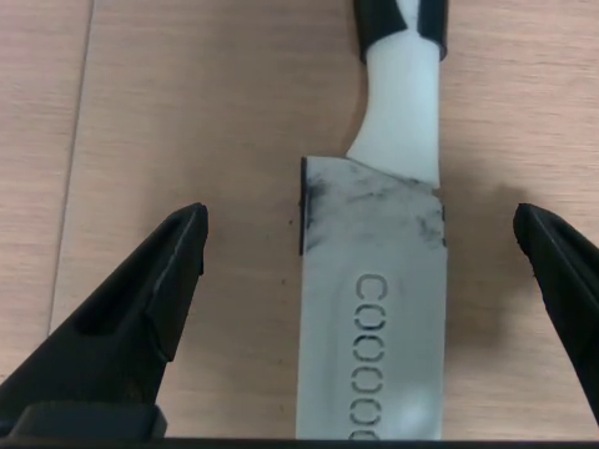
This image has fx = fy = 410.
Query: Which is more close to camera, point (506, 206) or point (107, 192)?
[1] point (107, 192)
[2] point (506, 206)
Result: 2
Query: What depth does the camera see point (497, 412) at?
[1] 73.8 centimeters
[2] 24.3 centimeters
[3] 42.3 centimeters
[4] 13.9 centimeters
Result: 4
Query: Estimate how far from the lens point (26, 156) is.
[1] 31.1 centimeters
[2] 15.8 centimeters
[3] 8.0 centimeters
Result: 2
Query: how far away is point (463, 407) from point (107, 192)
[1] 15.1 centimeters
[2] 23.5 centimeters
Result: 1
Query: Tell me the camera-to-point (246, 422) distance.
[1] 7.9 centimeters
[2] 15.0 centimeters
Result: 2
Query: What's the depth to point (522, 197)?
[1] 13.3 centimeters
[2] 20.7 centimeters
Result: 1
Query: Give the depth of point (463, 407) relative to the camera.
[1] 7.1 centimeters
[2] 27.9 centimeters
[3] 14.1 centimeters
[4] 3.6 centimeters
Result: 3
